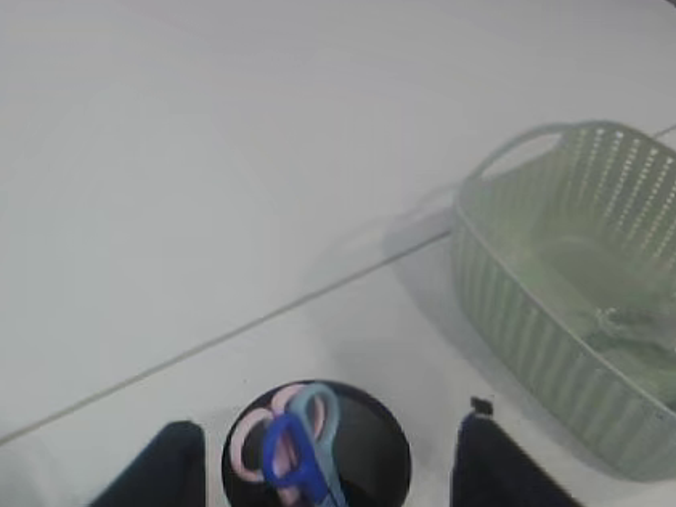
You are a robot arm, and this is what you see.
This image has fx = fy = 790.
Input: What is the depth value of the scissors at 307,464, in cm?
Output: About 34.7 centimetres
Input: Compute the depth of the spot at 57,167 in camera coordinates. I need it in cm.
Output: About 60.2 centimetres
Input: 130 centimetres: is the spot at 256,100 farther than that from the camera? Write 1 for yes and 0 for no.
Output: 0
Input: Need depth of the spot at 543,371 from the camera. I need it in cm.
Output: About 44.7 centimetres
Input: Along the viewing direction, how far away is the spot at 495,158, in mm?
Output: About 484 millimetres
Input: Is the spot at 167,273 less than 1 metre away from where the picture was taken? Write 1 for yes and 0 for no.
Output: 1
